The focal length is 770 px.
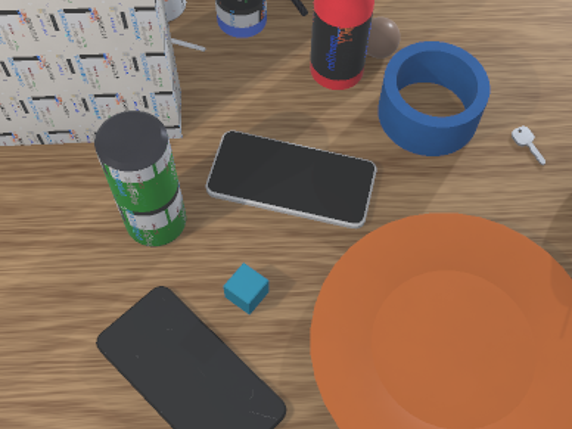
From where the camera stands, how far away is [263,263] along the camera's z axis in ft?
2.195

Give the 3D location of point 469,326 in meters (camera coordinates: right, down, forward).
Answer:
(0.156, 0.095, 0.638)

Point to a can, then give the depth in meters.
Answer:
[142,176], 0.569 meters

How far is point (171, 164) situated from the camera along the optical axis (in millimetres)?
595

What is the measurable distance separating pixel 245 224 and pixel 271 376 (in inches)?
5.56

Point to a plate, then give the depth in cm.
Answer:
(456, 354), 62.7 cm

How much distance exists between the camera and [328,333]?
625 mm

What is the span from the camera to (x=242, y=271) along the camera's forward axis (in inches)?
25.03

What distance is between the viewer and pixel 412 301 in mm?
649

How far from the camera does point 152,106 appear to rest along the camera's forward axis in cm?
68.3

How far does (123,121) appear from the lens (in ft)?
1.887

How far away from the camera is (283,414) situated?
59.9 cm

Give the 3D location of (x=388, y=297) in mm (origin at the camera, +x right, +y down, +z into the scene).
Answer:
(88, 71, 650)
